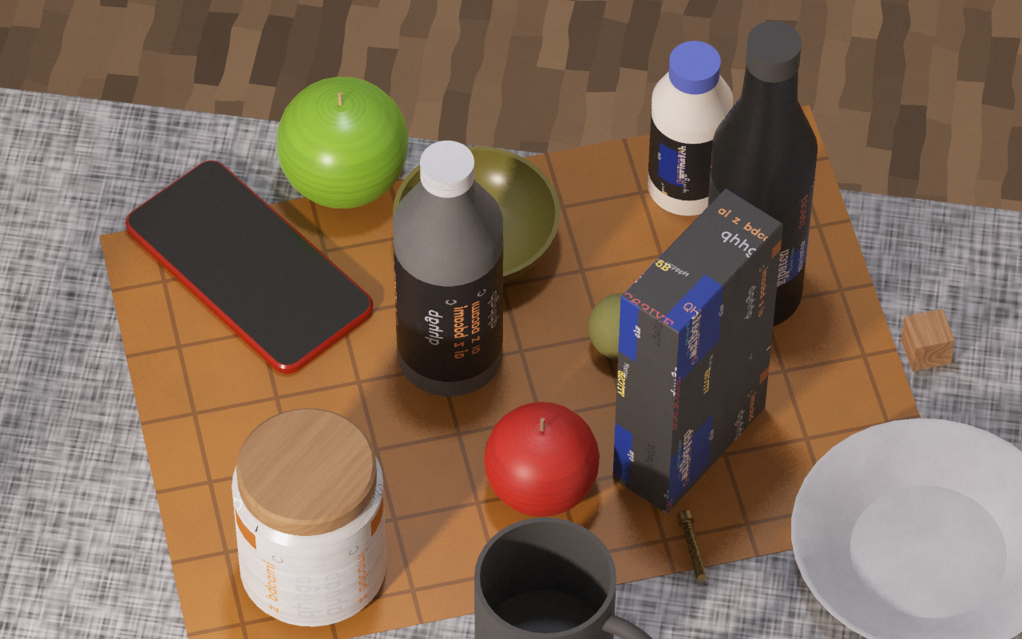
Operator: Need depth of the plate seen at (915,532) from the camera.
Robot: Estimated at 7.5 feet.
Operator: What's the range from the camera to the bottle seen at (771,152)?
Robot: 7.4 feet from the camera.
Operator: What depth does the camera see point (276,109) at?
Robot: Maybe 11.0 feet.
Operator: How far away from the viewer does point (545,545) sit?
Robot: Somewhere near 7.3 feet.
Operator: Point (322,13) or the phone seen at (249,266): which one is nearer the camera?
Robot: The phone seen at (249,266) is closer.
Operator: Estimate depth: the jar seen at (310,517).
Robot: About 7.1 feet from the camera.
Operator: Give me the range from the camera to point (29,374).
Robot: Maybe 7.8 feet.
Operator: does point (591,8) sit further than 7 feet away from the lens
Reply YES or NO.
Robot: YES
